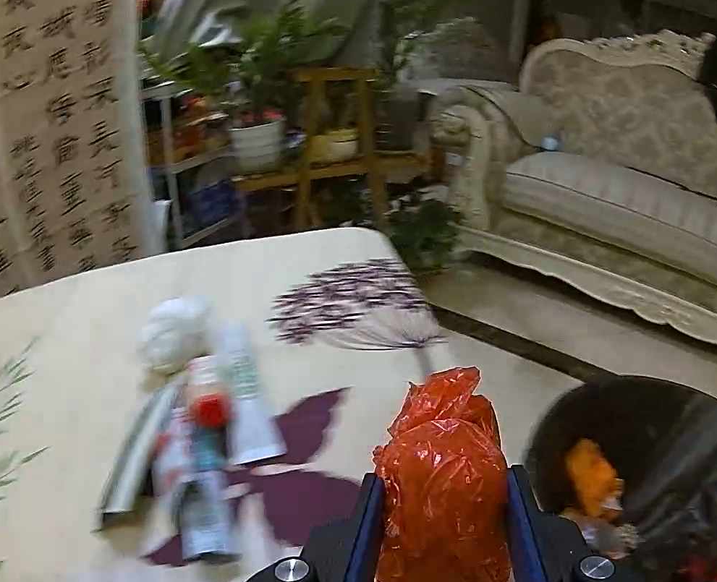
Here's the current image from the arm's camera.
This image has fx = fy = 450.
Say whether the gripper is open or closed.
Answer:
The gripper is partly open, with its jaws around a red plastic bag.
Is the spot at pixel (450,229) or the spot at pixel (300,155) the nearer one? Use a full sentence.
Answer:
From the camera's viewpoint, the closer of the spot at pixel (450,229) and the spot at pixel (300,155) is the spot at pixel (300,155).
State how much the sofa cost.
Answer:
The photo can't show what the sofa cost.
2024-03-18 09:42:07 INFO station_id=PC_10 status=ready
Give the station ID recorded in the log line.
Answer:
PC_10
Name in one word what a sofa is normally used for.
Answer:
Sitting
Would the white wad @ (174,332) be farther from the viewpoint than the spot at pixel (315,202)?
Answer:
no
